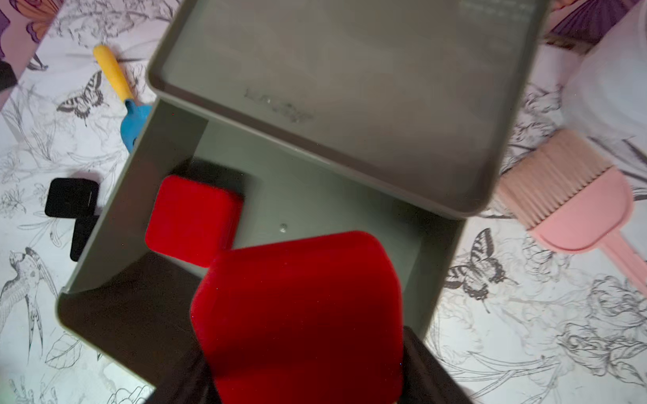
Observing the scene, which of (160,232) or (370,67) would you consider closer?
(370,67)

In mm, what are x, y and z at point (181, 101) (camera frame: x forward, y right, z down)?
(146, -81, -54)

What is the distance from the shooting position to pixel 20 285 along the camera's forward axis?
36.6cm

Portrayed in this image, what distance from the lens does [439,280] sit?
5.56 inches

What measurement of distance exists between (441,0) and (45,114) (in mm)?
578

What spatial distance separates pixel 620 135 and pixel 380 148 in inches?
13.68

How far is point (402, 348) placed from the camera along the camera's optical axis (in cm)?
8.2

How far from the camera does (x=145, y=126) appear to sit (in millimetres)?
161

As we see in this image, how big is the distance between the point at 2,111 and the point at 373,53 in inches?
24.68

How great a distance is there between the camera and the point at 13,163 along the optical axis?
0.40 m

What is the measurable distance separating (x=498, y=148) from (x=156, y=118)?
0.20 m

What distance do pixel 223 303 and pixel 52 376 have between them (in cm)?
47.3

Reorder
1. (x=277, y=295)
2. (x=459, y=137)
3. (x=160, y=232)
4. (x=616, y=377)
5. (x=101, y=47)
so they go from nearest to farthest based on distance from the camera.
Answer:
1. (x=277, y=295)
2. (x=459, y=137)
3. (x=160, y=232)
4. (x=616, y=377)
5. (x=101, y=47)

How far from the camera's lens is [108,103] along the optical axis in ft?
1.30

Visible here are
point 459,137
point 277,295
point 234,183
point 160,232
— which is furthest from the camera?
point 234,183

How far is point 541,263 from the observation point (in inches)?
12.73

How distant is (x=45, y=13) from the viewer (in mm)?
466

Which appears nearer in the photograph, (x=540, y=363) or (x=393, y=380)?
(x=393, y=380)

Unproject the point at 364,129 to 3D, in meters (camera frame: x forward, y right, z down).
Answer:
(0.142, 0.021, -0.037)

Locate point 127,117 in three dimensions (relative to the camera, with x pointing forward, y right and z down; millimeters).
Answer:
(383, -297, -120)

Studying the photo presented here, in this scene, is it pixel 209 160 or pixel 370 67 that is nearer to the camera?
pixel 370 67

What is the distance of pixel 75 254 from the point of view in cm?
34.2

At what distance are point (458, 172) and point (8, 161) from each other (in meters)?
0.63
